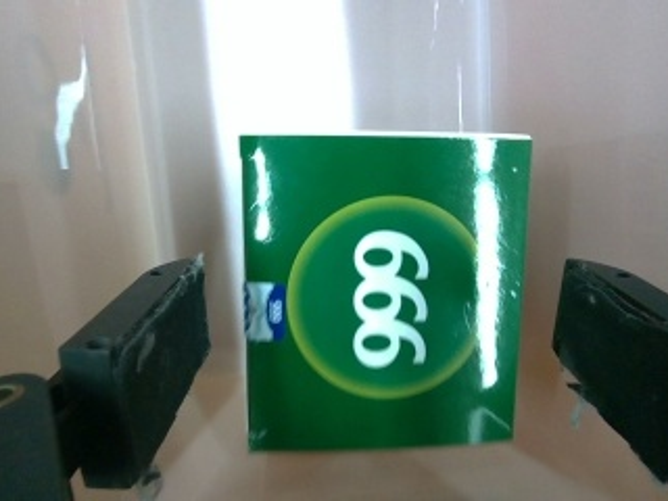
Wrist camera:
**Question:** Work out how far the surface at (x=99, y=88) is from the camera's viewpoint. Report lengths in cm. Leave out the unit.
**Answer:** 16.7

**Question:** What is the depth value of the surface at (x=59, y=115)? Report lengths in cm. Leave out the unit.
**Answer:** 16.8

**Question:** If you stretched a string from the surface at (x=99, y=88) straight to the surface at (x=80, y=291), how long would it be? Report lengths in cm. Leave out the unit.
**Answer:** 7.7

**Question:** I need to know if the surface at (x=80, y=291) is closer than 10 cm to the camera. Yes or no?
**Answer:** no

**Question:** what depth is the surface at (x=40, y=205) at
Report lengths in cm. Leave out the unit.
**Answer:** 17.2

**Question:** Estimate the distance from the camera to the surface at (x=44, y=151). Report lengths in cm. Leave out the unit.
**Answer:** 17.0

